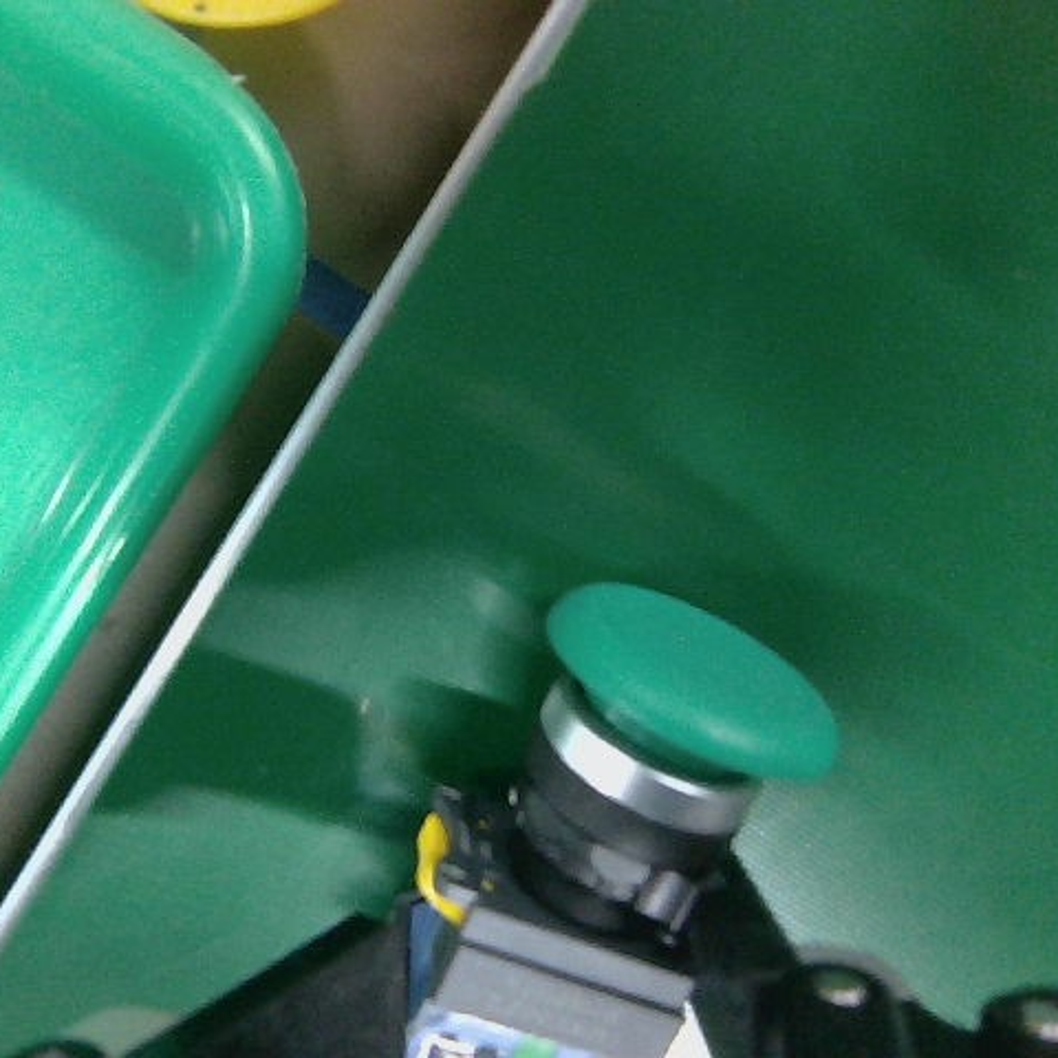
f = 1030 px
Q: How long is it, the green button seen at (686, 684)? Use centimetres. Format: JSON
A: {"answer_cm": 3.9}
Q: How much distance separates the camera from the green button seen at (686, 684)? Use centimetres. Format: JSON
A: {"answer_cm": 12.5}
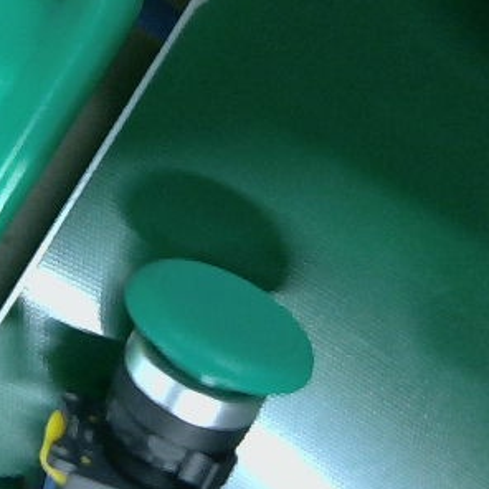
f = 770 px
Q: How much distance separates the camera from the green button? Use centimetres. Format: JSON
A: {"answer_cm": 14.3}
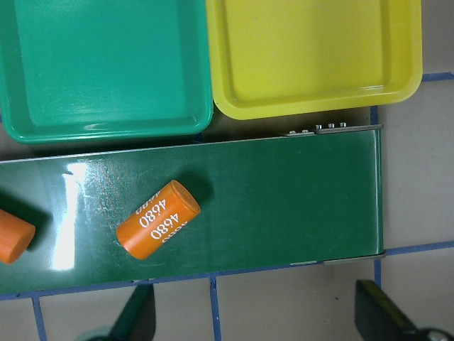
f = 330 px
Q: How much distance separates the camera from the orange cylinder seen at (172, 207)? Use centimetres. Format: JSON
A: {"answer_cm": 34.0}
